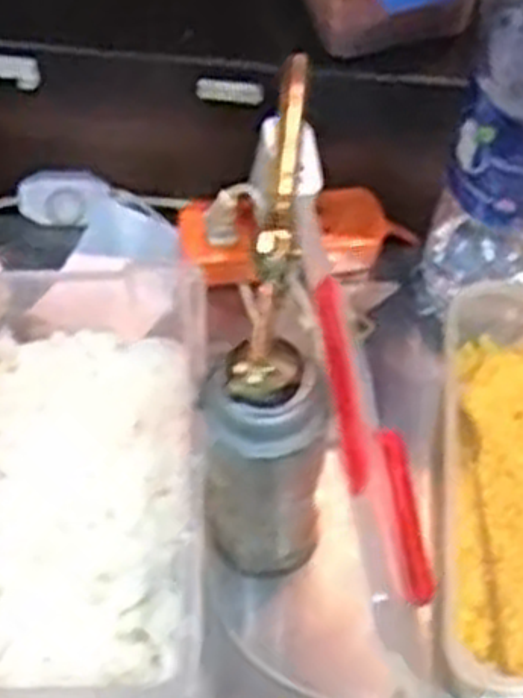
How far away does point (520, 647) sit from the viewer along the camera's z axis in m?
0.62

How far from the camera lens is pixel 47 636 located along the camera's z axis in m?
0.61

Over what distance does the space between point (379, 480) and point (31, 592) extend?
215 mm

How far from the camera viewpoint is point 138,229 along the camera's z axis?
2.587ft

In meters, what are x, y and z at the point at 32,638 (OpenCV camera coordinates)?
(-0.124, 0.156, 0.611)

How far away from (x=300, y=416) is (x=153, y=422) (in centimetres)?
14.8

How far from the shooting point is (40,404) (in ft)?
2.19

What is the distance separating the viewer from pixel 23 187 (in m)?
0.78

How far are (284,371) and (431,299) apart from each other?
0.891ft

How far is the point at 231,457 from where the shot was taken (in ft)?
1.93

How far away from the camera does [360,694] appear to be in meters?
0.66

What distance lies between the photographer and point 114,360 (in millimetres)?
685

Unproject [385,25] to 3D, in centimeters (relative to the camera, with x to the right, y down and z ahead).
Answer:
(7.1, -18.4, 67.2)

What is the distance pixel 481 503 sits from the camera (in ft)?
2.16

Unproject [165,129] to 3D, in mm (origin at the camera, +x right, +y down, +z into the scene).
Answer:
(-65, -149, 805)

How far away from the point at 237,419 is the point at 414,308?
26.5 cm

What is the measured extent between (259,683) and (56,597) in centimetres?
12.3

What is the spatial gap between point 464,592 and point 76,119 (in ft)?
1.32
